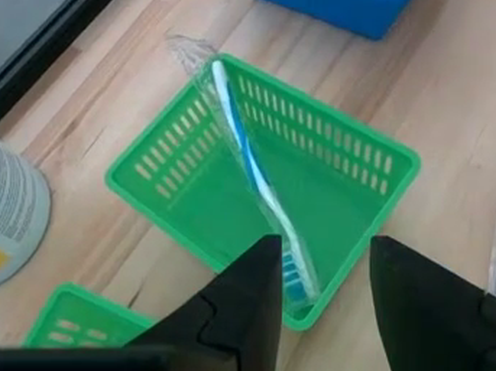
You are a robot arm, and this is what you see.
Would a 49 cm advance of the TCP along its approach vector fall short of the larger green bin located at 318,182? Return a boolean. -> false
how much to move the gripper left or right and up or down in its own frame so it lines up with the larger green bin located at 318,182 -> right by 1.1 cm, down by 5.4 cm
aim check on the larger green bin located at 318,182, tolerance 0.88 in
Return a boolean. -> false
